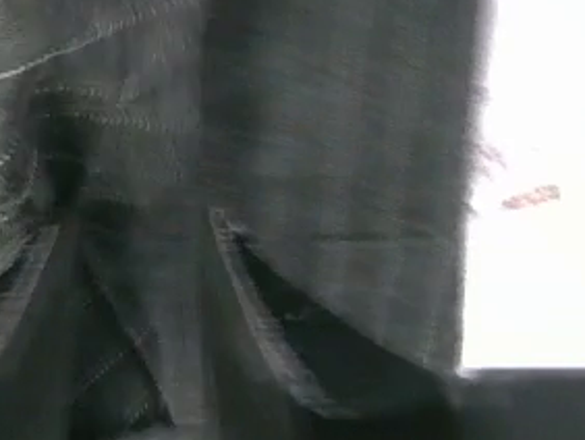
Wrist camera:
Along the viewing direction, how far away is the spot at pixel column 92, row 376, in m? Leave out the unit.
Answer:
0.154
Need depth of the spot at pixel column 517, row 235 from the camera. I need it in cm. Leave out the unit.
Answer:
19.1
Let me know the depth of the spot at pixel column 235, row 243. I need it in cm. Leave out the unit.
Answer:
12.8
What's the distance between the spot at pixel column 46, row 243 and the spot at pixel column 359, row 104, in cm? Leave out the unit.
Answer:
7.2
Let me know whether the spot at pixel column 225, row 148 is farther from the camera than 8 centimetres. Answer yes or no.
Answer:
Yes
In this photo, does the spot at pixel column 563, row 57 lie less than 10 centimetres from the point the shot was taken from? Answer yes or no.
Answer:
No
